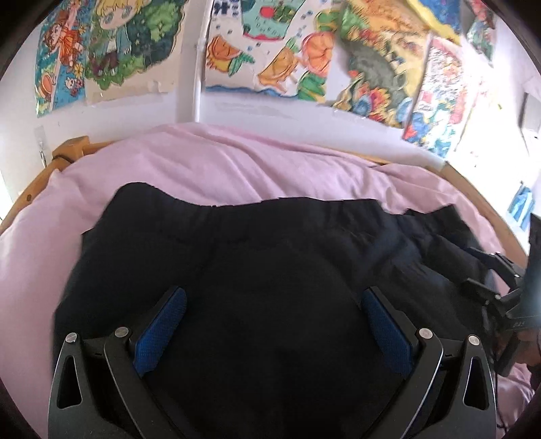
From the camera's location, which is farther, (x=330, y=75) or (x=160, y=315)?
(x=330, y=75)

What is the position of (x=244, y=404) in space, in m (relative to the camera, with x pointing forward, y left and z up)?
(0.063, 0.012, -0.074)

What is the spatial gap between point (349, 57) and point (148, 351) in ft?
1.957

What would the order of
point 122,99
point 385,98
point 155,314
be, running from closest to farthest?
point 155,314 < point 122,99 < point 385,98

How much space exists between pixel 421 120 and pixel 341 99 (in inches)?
11.55

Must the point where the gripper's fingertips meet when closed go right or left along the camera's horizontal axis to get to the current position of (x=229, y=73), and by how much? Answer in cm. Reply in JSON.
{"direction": "left", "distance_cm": 9.5}

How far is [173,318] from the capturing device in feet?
0.292

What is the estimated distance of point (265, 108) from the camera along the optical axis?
0.407m

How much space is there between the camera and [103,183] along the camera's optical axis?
0.192 m

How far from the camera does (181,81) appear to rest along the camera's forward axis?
32.5cm

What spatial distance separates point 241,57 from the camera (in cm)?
34.2

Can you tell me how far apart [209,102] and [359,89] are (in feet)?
1.228

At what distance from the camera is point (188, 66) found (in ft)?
1.026

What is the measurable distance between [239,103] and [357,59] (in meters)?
0.318

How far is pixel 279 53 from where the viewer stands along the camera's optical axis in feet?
1.141

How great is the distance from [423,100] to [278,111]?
456 mm

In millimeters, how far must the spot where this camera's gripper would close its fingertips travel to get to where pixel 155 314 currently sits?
76

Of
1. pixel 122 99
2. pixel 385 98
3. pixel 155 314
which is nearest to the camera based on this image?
pixel 155 314

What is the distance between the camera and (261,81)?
0.389 m

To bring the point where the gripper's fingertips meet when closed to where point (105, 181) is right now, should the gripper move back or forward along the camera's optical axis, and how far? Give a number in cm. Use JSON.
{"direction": "forward", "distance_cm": 6.5}

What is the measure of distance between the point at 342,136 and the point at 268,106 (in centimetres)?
19.3

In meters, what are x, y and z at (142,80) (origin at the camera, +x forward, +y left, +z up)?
(0.300, 0.281, 0.314)

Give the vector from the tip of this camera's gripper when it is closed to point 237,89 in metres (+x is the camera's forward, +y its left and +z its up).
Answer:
(0.255, 0.077, 0.337)

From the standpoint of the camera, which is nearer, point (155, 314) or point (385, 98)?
point (155, 314)

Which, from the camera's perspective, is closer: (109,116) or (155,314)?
(155,314)

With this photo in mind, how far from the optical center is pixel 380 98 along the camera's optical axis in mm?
434

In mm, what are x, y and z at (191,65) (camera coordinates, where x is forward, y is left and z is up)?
(314, 170, 336)
